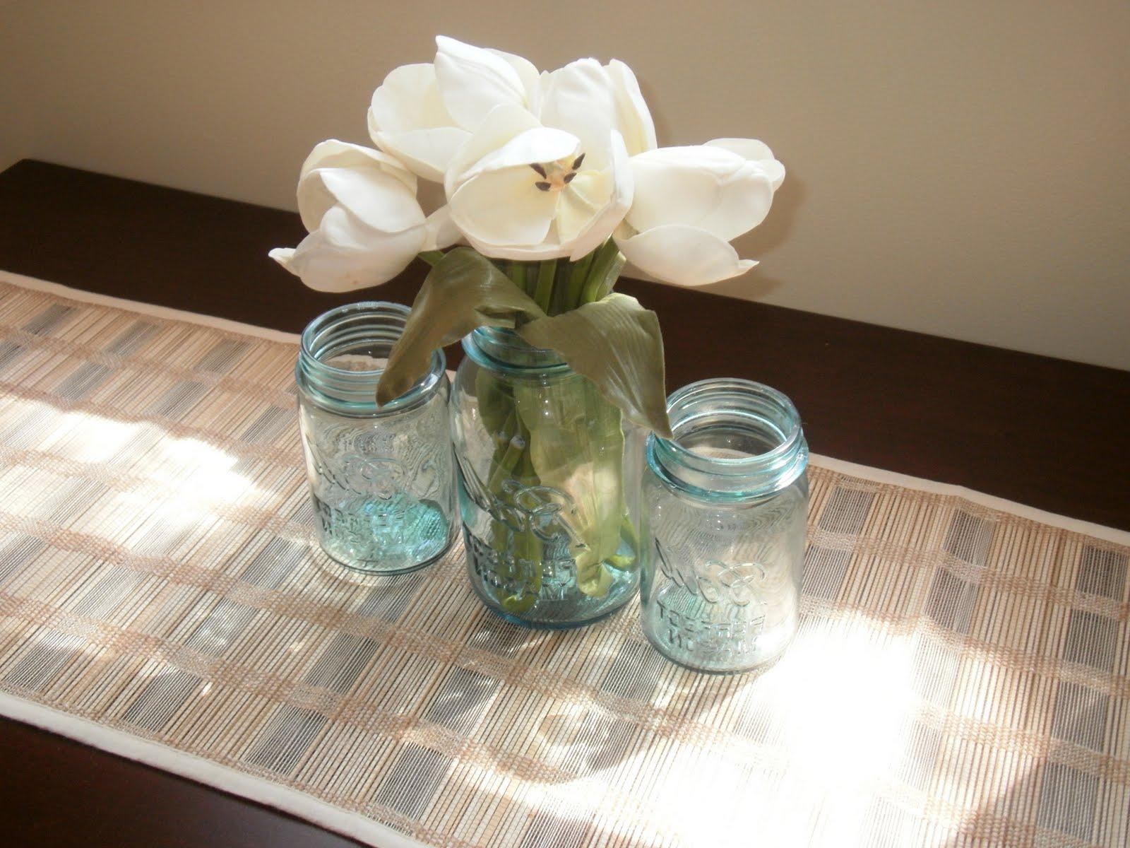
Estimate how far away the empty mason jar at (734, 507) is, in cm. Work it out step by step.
Edges: (723, 378), (723, 672)
Actual size ~ 17.1 cm
Apparent size = 672 - 378 = 294 px
Focal length ~ 1230 px
Depth = focal length * actual size / apparent size = 1230 * 17.1 / 294 = 71.5 cm
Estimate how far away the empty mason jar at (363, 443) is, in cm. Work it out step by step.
Edges: (365, 301), (387, 574)
Actual size ~ 17.7 cm
Apparent size = sqrt((387 - 365)**2 + (574 - 301)**2) = 274 px
Depth = focal length * actual size / apparent size = 1230 * 17.7 / 274 = 79.5 cm
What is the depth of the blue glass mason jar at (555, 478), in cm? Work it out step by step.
Edges: (510, 331), (541, 627)
Actual size ~ 17.3 cm
Apparent size = sqrt((541 - 510)**2 + (627 - 331)**2) = 298 px
Depth = focal length * actual size / apparent size = 1230 * 17.3 / 298 = 71.4 cm
